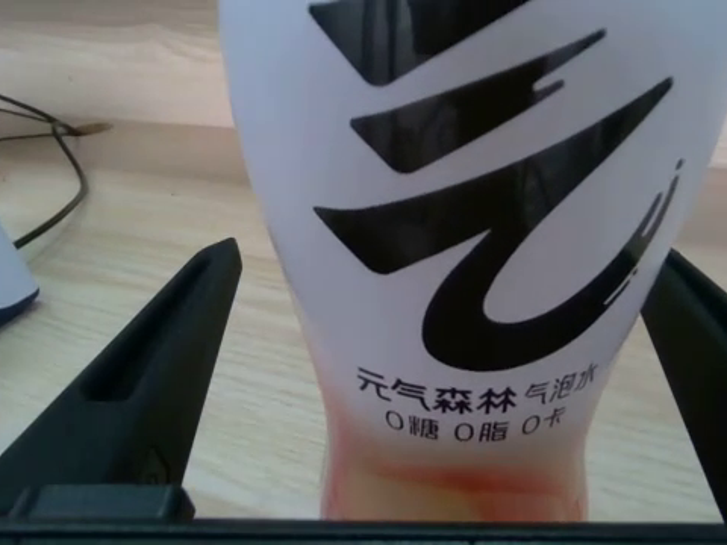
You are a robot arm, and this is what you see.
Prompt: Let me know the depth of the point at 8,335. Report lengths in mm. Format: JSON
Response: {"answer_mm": 270}

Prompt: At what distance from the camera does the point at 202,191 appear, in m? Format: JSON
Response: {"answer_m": 0.403}

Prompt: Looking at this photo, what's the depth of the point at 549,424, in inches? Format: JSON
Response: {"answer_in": 3.1}

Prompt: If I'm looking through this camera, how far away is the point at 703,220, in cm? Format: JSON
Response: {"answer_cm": 29.5}

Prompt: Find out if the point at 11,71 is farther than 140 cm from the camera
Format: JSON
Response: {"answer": false}

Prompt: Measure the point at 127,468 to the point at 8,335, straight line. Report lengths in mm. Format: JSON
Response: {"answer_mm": 251}

